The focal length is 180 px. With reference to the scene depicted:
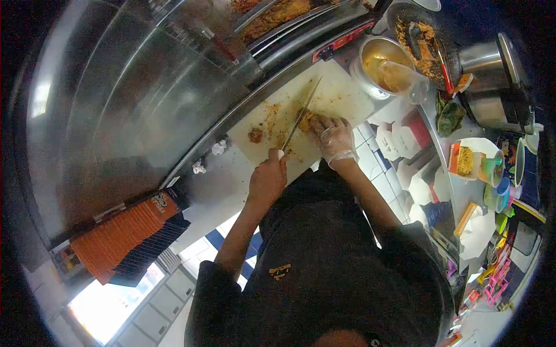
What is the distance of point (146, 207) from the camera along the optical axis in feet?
1.33

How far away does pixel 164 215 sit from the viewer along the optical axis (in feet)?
1.49

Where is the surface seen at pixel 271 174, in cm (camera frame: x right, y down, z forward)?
(-1.7, 0.5, 40.2)

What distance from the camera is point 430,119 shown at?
0.43 meters

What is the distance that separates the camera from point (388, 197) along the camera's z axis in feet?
4.53

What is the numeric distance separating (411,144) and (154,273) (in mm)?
2667

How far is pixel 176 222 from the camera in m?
0.47

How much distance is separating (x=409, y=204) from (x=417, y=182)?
1.242 feet

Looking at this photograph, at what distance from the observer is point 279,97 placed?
0.48 metres

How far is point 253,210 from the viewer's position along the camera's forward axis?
37.5cm

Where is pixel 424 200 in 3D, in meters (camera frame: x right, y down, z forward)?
(1.017, 0.195, 0.928)

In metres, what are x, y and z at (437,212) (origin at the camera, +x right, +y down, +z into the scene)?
(1.197, 0.302, 0.923)

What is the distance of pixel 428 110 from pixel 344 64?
1.110ft

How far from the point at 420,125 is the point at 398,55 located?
80.3 cm

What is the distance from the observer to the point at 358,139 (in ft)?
4.21

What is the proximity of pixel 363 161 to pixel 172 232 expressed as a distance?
1.38 meters

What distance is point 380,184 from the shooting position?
1.38 meters
